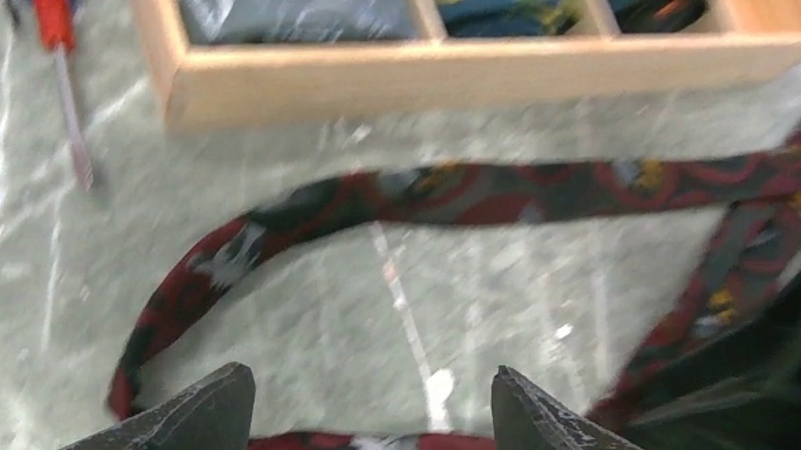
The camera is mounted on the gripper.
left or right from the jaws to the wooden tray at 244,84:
left
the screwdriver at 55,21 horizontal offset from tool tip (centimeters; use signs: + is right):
-12.5
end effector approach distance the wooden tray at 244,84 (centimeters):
12.7
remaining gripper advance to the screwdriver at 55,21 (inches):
5.7
